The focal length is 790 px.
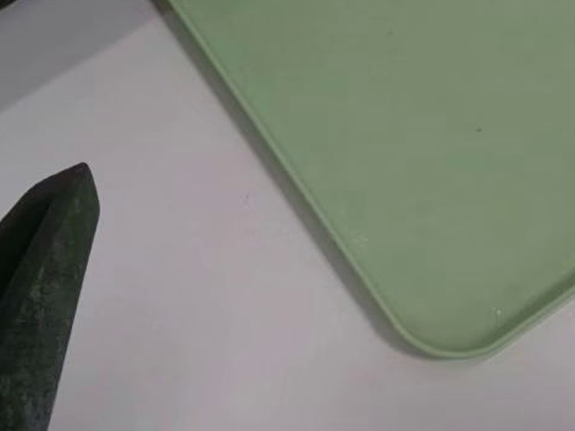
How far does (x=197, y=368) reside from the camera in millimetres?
360

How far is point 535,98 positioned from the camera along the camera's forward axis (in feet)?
1.227

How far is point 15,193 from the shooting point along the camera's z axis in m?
0.386

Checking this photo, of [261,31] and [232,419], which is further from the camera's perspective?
[261,31]

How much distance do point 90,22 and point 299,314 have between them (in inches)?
7.17

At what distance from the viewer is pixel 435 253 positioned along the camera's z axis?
1.186 ft

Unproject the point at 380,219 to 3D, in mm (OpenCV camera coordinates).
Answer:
(44, 2, 367)

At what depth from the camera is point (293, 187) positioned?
1.232 feet

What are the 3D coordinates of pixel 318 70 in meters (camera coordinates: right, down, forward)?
(0.015, -0.071, 0.386)

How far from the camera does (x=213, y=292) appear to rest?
14.46 inches

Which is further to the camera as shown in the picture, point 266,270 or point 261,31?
point 261,31

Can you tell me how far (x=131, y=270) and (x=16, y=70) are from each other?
0.120 metres

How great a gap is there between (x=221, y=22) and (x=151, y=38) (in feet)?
0.118

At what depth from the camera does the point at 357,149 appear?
375mm

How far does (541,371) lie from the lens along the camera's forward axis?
34.7 centimetres

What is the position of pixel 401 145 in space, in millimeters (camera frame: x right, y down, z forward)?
(55, -33, 374)

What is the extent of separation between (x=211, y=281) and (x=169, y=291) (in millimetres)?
20

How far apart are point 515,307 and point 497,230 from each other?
3.6cm

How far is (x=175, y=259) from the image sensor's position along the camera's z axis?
37.2 cm

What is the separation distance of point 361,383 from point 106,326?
120mm
